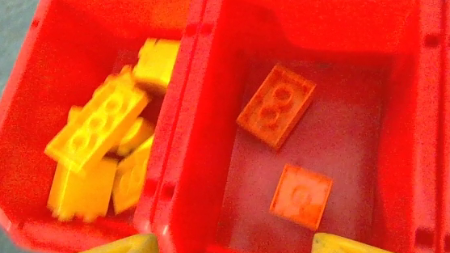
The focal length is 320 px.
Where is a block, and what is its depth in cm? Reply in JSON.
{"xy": [275, 108], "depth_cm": 21.3}
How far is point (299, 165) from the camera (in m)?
0.217
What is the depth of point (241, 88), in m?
0.230
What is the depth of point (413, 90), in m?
0.146
